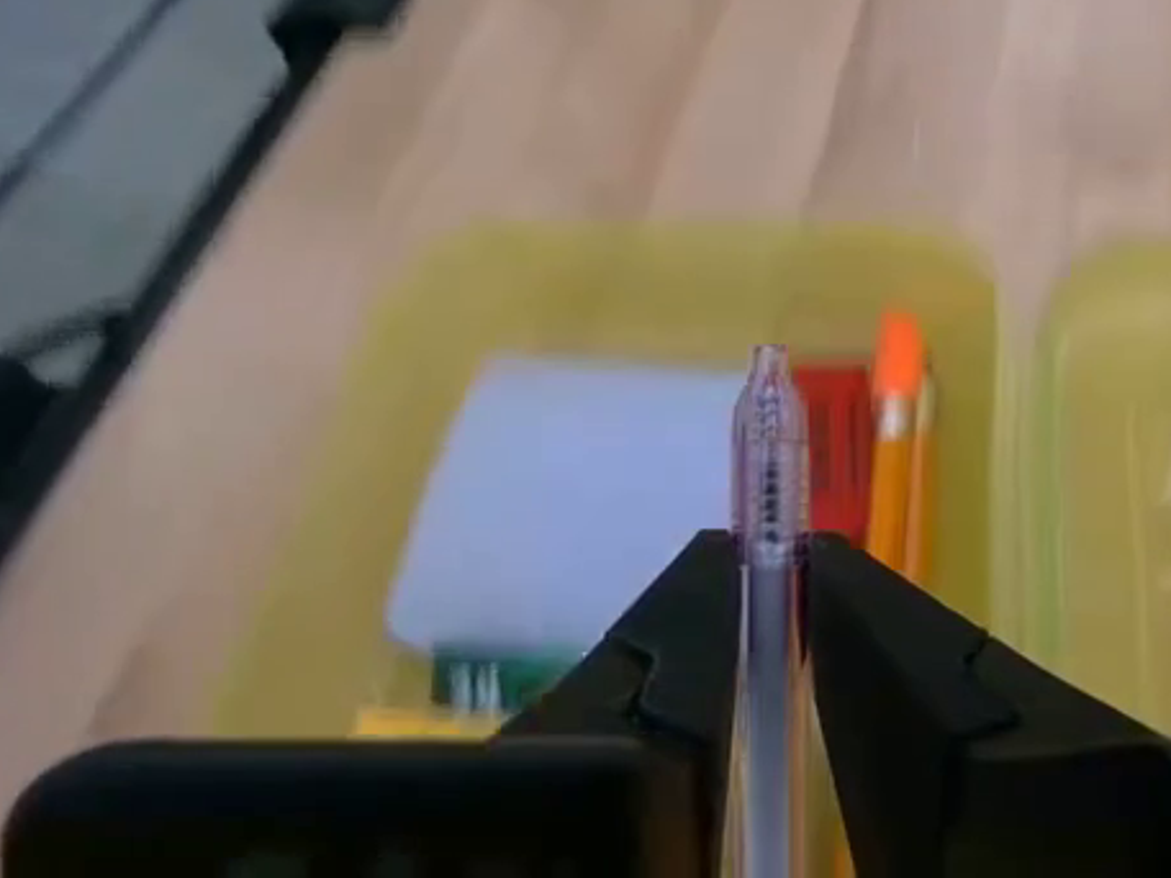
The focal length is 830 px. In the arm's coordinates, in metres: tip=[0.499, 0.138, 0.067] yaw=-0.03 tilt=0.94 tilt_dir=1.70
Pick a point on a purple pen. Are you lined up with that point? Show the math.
Purple pen: pixel (771, 471)
Going straight down, the gripper lands at: (779, 561)
Offset right in the image: about 0.001 m
Offset up in the image: about 0.010 m
Image right, in the arm's axes = (cos(yaw), sin(yaw)) = (cos(-0.03), sin(-0.03)) = (1.000, -0.030)
Image up, in the arm's axes = (-sin(yaw), cos(yaw)) = (0.030, 1.000)
Move = offset right * image right + offset up * image up = 0.001 * (1.000, -0.030) + 0.010 * (0.030, 1.000) = (0.001, 0.010) m
New position = tip + move = (0.499, 0.138) + (0.001, 0.010) = (0.500, 0.148) m
Length of the move = sqrt(0.001^2 + 0.010^2) = 0.010 m
Lined up (within 0.02 m)? 0.010 < 0.02, so yes
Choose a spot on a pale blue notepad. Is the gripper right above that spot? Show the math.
Pale blue notepad: pixel (558, 499)
Going straight down, the gripper lands at: (779, 561)
Offset right in the image: about -0.054 m
Offset up in the image: about 0.041 m
Image right, in the arm's axes = (cos(yaw), sin(yaw)) = (cos(-0.03), sin(-0.03)) = (1.000, -0.030)
Image up, in the arm's axes = (-sin(yaw), cos(yaw)) = (0.030, 1.000)
Move = offset right * image right + offset up * image up = -0.054 * (1.000, -0.030) + 0.041 * (0.030, 1.000) = (-0.053, 0.043) m
New position = tip + move = (0.499, 0.138) + (-0.053, 0.043) = (0.446, 0.181) m
Length of the move = sqrt((-0.053)^2 + 0.043^2) = 0.068 m
Lined up (within 0.02 m)? 0.068 >= 0.02, so no
